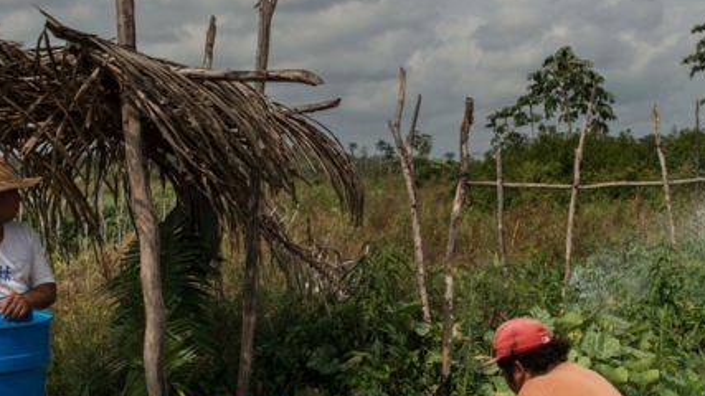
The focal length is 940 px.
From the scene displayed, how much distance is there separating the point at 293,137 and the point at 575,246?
23.6 feet

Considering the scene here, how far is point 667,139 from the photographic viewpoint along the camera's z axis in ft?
75.1

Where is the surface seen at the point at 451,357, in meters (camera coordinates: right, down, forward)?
(0.69, 1.10, 6.51)

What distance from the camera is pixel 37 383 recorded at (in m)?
3.98

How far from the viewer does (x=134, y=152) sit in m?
4.18

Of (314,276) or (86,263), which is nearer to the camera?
(314,276)

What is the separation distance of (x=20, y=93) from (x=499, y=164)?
603cm

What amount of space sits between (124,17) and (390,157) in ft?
59.6

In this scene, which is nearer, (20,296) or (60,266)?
(20,296)

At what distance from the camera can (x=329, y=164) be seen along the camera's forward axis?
5.11 m

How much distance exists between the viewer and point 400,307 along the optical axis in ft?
22.4

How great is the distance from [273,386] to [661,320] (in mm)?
3047

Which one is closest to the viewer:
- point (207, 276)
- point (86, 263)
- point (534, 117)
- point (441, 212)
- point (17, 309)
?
point (17, 309)

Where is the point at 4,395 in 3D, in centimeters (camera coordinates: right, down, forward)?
(-139, 78, 383)

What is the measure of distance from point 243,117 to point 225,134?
127mm

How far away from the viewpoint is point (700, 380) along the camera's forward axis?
5.52 m

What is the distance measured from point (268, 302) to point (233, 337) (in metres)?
0.81

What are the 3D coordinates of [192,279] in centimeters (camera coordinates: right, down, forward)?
(-100, 51, 598)

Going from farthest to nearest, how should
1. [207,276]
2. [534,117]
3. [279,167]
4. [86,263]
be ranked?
[534,117] > [86,263] > [207,276] > [279,167]

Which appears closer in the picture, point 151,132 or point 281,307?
point 151,132

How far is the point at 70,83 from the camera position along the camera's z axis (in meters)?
4.26

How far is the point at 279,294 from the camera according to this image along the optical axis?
302 inches

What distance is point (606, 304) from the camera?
757 cm
